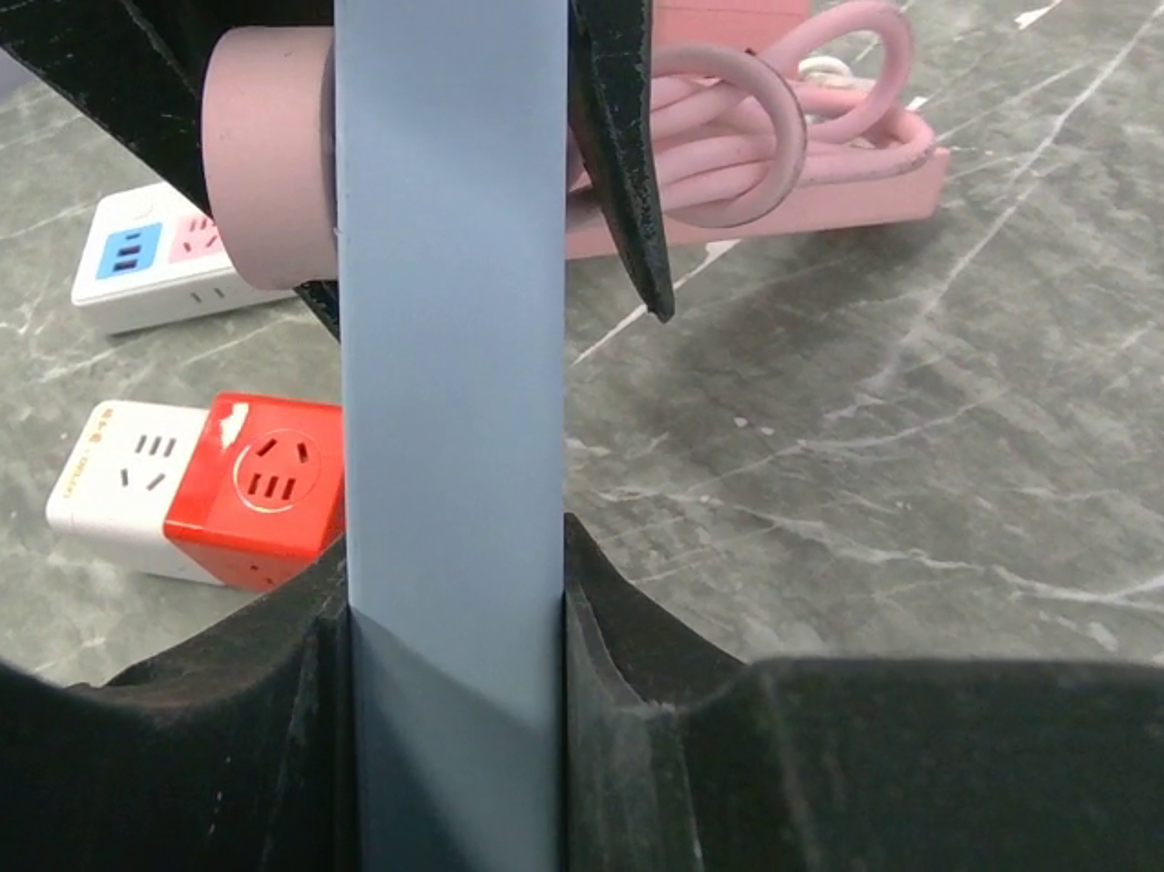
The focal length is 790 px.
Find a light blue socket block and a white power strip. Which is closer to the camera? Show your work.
Light blue socket block: at (447, 61), depth ≈ 8.9 cm
White power strip: at (157, 278), depth ≈ 39.5 cm
Compare the depths: 8.9 < 39.5
Closer: light blue socket block
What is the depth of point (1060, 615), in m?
0.248
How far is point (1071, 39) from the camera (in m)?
0.365
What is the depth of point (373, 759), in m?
0.098
